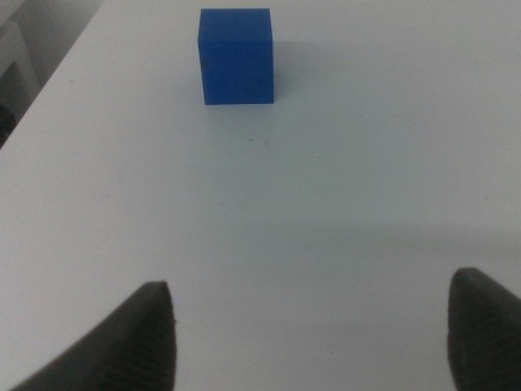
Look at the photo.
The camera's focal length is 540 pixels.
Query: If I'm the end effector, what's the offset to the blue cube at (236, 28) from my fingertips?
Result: Left by 4.7 cm / up by 2.7 cm / forward by 28.9 cm
